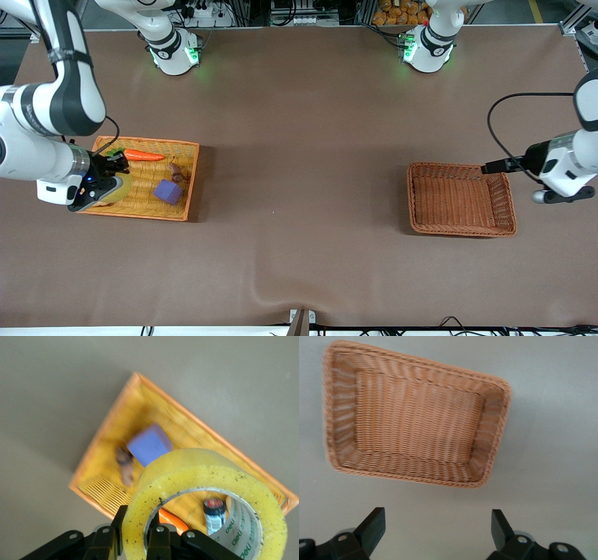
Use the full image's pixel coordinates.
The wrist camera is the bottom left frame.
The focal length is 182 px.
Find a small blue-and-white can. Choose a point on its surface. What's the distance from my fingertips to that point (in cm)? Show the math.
Where the fingertips would meet: pixel (138, 514), depth ≈ 16.4 cm
Small blue-and-white can: pixel (213, 516), depth ≈ 39.1 cm
Forward = object depth − fingertip depth = 39.1 − 16.4 = 22.7 cm
Right of the fingertips ≈ 14.8 cm
Down from the fingertips ≈ 8.7 cm
Distance = √(forward² + right² + down²) = √(22.7² + 14.8² + 8.7²) = 28.5 cm
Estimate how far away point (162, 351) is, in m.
0.356
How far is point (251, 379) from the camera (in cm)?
35.1
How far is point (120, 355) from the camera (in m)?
0.368
